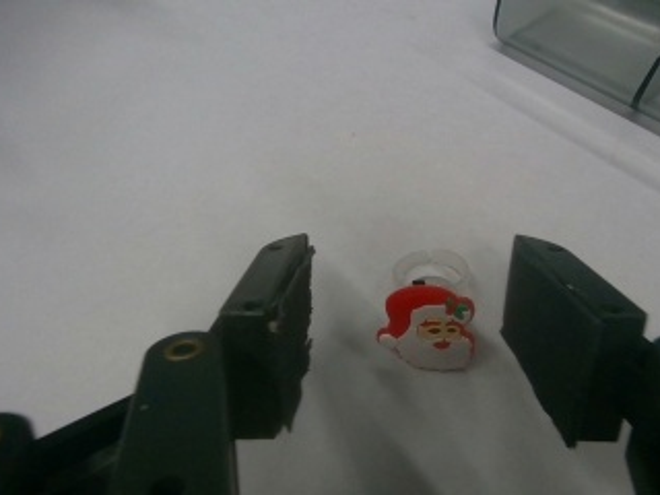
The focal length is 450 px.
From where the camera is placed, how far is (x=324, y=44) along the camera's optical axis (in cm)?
19.2

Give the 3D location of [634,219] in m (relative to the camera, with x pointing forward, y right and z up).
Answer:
(0.130, 0.093, 0.009)

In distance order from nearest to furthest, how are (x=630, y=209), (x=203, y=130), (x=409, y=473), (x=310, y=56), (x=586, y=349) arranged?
(x=586, y=349) → (x=409, y=473) → (x=630, y=209) → (x=203, y=130) → (x=310, y=56)

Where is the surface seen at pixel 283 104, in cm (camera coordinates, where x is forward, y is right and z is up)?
(17.2, -1.7, 5.4)

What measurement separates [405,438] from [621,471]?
48mm

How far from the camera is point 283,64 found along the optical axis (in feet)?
0.609

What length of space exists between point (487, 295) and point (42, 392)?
0.117 meters

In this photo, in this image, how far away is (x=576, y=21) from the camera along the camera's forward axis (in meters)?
0.182

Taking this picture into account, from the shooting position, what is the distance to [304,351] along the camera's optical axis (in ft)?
0.304

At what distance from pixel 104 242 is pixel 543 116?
155 mm

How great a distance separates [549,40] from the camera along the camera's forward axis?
174 mm

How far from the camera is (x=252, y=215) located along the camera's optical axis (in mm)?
143

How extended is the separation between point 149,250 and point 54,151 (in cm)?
6.2

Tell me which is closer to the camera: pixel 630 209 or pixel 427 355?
pixel 427 355

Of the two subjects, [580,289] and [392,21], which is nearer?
[580,289]

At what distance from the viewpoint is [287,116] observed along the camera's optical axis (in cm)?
16.8

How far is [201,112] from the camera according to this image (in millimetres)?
173
